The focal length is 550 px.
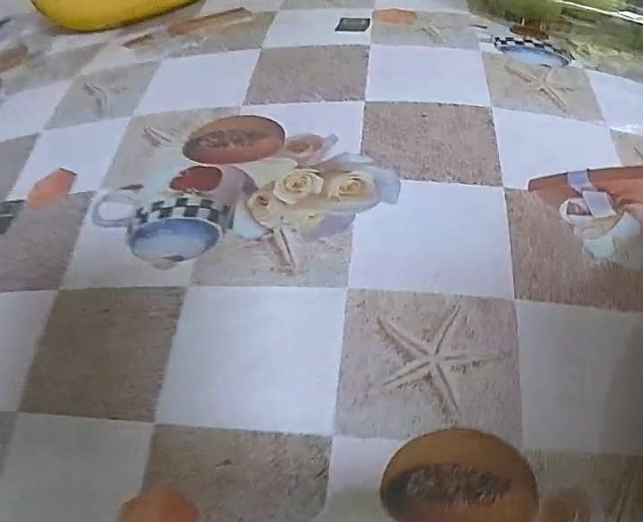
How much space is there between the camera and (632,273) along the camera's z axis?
213 millimetres

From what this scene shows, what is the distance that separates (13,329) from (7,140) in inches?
6.62

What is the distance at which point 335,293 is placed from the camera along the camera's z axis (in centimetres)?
21.7

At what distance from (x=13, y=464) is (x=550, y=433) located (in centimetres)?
20.8

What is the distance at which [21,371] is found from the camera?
0.212 meters

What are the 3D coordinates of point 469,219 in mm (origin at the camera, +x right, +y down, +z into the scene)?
(64, -20, 235)

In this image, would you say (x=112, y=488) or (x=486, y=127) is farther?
(x=486, y=127)

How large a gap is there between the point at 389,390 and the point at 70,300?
0.488ft

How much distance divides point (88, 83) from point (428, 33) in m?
0.227

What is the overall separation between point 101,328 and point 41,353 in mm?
31

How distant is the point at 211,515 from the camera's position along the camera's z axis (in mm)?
166

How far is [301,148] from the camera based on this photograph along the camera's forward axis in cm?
27.3

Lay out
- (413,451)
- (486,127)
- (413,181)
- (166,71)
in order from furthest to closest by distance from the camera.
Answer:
(166,71)
(486,127)
(413,181)
(413,451)

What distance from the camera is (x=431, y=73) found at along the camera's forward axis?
12.01 inches

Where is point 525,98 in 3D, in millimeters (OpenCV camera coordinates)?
(112, -98, 288)

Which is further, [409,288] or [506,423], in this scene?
[409,288]

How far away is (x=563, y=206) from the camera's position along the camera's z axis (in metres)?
0.237

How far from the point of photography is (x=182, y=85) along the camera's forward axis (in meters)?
0.324

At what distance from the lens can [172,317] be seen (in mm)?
219

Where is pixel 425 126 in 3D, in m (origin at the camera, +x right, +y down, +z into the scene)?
(0.052, -0.072, 0.275)

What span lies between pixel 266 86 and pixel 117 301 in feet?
0.511

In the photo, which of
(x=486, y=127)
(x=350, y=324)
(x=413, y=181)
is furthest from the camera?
(x=486, y=127)

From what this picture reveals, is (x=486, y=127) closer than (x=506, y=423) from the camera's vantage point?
No
